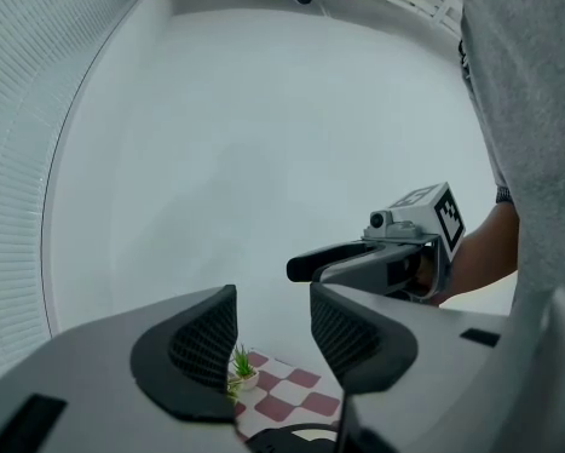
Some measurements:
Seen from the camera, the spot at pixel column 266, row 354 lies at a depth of 60.1 centimetres.
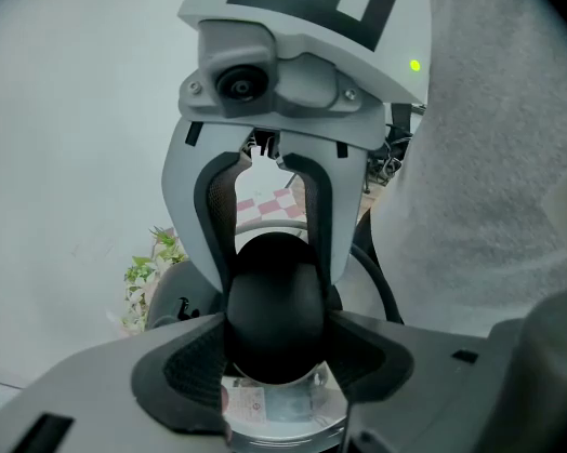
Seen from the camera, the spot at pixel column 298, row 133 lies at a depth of 8.9 centimetres.
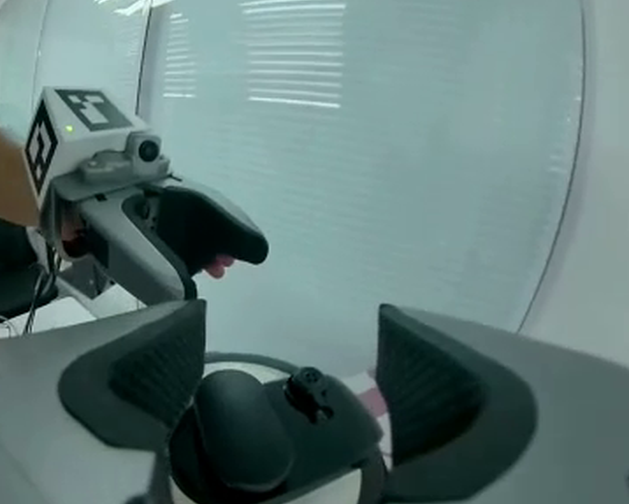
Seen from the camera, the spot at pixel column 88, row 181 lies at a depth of 13.2 centimetres.
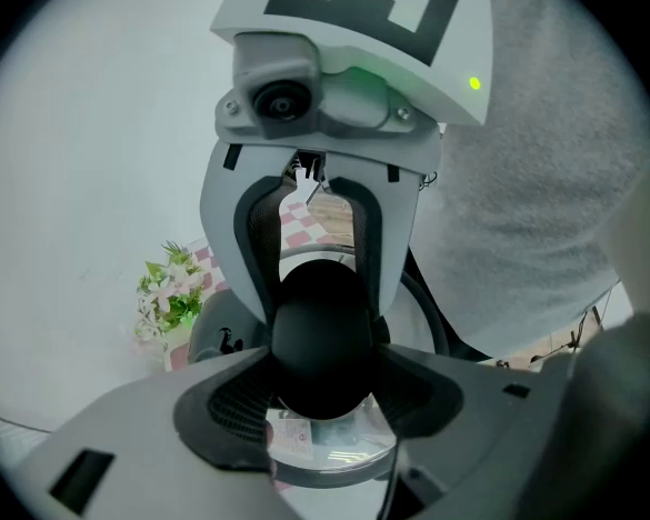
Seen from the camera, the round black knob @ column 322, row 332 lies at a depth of 8.5 centimetres.
